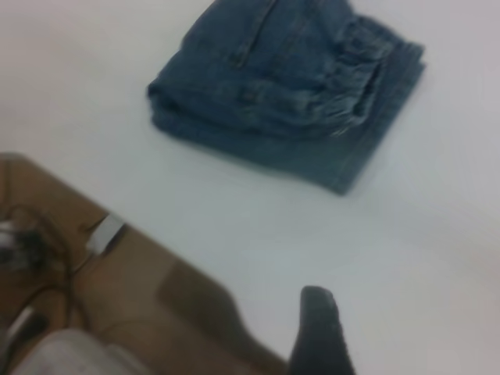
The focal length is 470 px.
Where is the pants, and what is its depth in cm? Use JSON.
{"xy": [290, 94], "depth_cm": 50.0}
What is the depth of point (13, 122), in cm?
60.0
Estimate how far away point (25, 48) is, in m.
0.648
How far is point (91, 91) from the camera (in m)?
0.604
